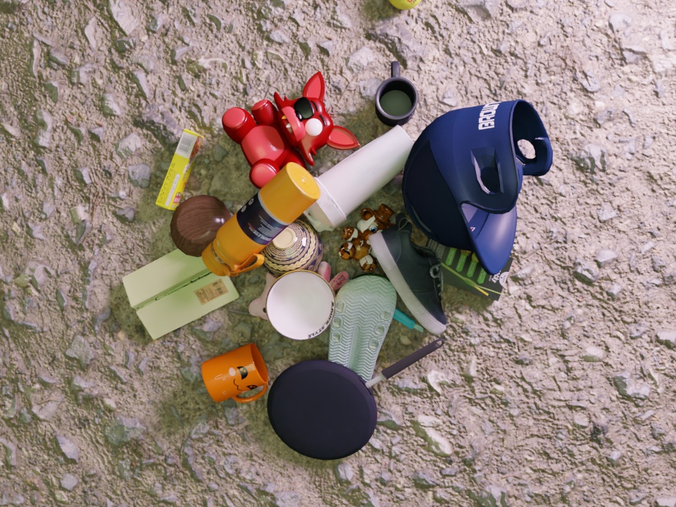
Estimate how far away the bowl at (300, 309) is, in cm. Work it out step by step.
Opposite edges: (300, 270), (300, 340)
True size across the view ≈ 12.0 cm
Size in pixels = 340 − 270 = 70 px
Focal length ≈ 650 px
Depth = focal length × true size / size in pixels = 650 × 12.0 / 70 = 111.4 cm
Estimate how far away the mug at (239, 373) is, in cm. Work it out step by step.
Opposite edges: (206, 388), (265, 365)
True size across the view ≈ 11.5 cm
Size in pixels = √((265 − 206)² + (388 − 365)²) = 63 px
Depth = focal length × true size / size in pixels = 650 × 11.5 / 63 = 118.7 cm
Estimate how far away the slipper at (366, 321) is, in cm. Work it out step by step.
Opposite edges: (375, 275), (344, 366)
True size across the view ≈ 17.0 cm
Size in pixels = √((375 − 344)² + (366 − 275)²) = 96 px
Depth = focal length × true size / size in pixels = 650 × 17.0 / 96 = 115.1 cm
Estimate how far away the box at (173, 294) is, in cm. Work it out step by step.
Opposite edges: (142, 323), (230, 278)
True size across the view ≈ 18.2 cm
Size in pixels = √((230 − 142)² + (323 − 278)²) = 99 px
Depth = focal length × true size / size in pixels = 650 × 18.2 / 99 = 119.5 cm
